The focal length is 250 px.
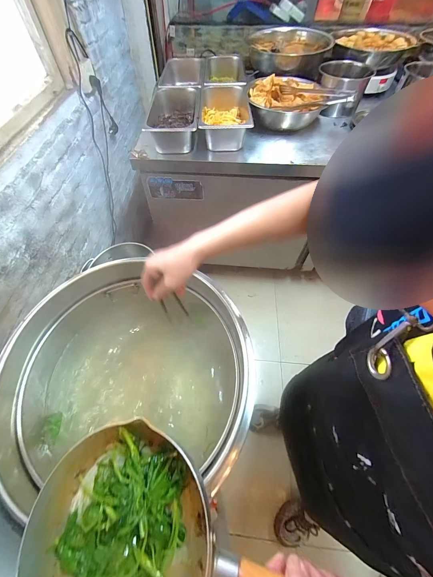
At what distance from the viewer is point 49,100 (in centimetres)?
68.2

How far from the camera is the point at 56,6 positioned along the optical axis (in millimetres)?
586

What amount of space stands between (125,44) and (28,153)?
781 mm

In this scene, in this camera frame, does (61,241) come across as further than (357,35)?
No

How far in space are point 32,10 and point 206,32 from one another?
2.292 feet

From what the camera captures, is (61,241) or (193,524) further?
(61,241)

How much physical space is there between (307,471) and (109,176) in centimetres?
120.5

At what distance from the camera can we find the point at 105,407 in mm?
572

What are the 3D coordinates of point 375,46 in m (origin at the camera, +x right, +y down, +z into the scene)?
(0.641, -0.999, 0.925)

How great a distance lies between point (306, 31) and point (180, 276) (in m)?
1.31

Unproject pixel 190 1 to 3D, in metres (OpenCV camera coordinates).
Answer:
(-0.127, -1.382, 1.007)

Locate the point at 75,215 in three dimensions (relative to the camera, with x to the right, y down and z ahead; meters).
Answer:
(-0.511, -0.275, 0.826)

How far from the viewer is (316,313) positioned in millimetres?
1397

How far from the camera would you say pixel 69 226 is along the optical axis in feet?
2.65

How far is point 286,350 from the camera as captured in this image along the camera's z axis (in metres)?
1.30

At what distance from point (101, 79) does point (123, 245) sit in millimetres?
668

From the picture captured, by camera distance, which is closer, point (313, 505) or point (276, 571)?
point (276, 571)

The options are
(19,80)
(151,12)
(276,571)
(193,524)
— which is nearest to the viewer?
(276,571)

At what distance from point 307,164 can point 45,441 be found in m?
1.00

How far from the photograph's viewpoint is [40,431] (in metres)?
0.54

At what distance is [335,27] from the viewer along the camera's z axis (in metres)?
0.95

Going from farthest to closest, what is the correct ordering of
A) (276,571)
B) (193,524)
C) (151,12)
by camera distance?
(151,12) > (193,524) > (276,571)

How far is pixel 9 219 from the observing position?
56.5cm
